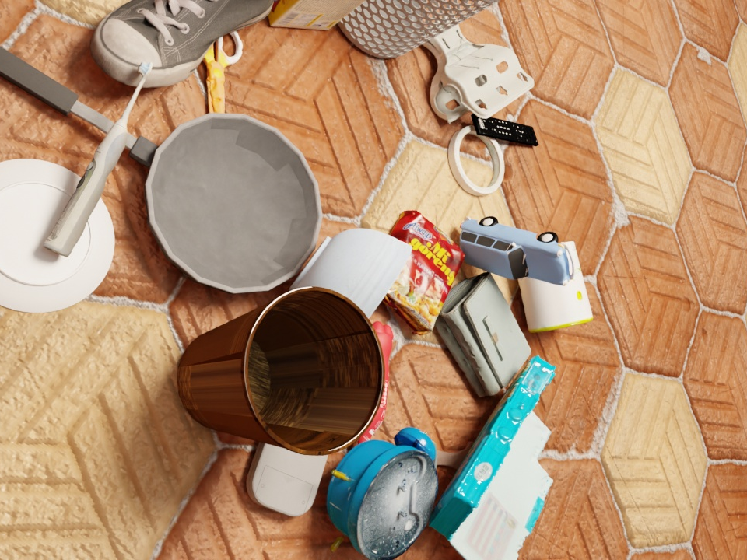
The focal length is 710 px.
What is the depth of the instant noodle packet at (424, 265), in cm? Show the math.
Edge pixels: (419, 212), (419, 334)
Actual size ~ 14.3 cm
Size in pixels = 334 - 212 = 122 px
Depth = focal length * actual size / size in pixels = 710 * 14.3 / 122 = 83.2 cm
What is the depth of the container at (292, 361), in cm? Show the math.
Edge pixels: (177, 370), (384, 370)
Actual size ~ 18.1 cm
Size in pixels = 384 - 177 = 207 px
Depth = focal length * actual size / size in pixels = 710 * 18.1 / 207 = 62.1 cm
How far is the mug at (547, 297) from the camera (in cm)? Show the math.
Edge pixels: (559, 242), (579, 324)
Actual size ~ 11.1 cm
Size in pixels = sqrt((579 - 559)**2 + (324 - 242)**2) = 84 px
Depth = focal length * actual size / size in pixels = 710 * 11.1 / 84 = 93.8 cm
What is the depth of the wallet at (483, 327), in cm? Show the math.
Edge pixels: (453, 286), (510, 381)
Actual size ~ 13.6 cm
Size in pixels = sqrt((510 - 453)**2 + (381 - 286)**2) = 111 px
Depth = focal length * actual size / size in pixels = 710 * 13.6 / 111 = 87.0 cm
